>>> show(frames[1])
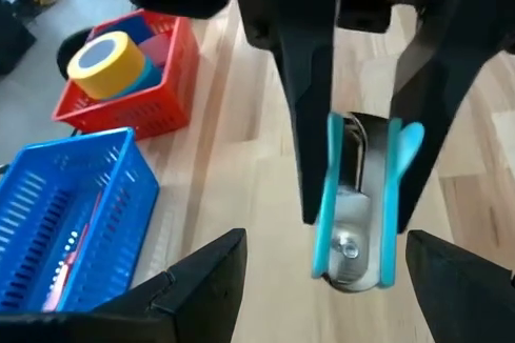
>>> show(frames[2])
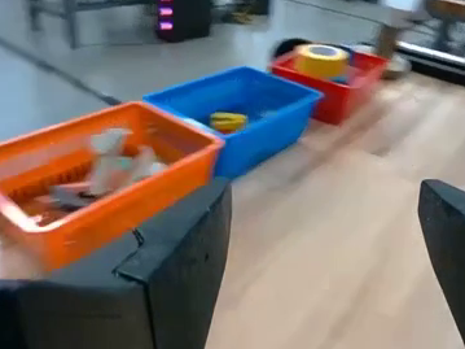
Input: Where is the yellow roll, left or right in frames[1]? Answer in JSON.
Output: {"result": "left"}
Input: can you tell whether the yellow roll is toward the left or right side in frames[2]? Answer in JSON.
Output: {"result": "right"}
